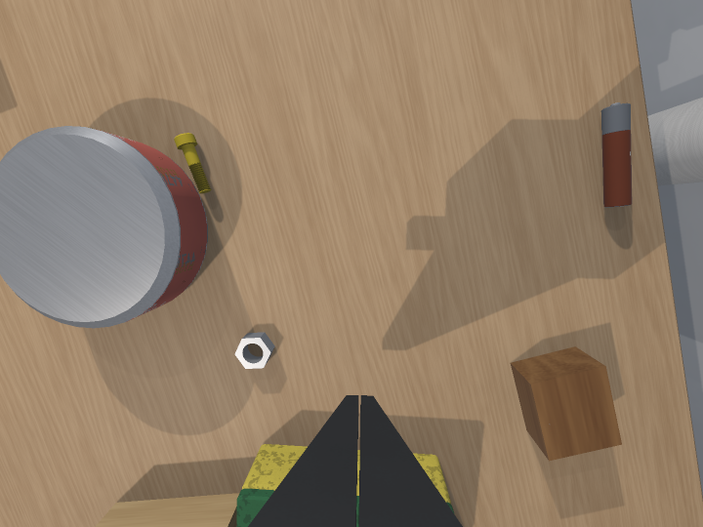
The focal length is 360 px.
What distance separates the battery seen at <616, 155> from the camera?
6.2 in
Is it the case that the can seen at <97, 226> is closer to the camera than the nut seen at <253, 359>? Answer yes or no.
Yes
If you stretched a string from the nut seen at <253, 359> straight to the battery seen at <616, 155>, how long would it be?
7.7 in
How far is it from the block seen at <566, 403> over to the bolt seen at <192, 160>?
8.0 in
